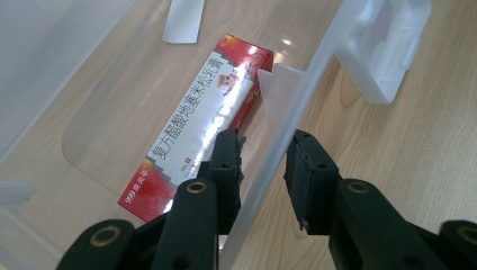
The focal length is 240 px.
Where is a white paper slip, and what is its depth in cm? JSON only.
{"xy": [182, 24], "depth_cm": 22.3}
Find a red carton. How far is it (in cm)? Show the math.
Position in the image: (214, 107)
Endpoints: (143, 220), (253, 45)
Span in pixels = √((253 − 143)² + (220 − 45)²) = 207 px
True span ≈ 13.6 cm
Depth = focal length × true span ÷ span in pixels = 240 × 13.6 ÷ 207 = 15.8 cm
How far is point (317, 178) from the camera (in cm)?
7.4
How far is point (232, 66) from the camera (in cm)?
17.0
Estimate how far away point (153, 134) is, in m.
0.193
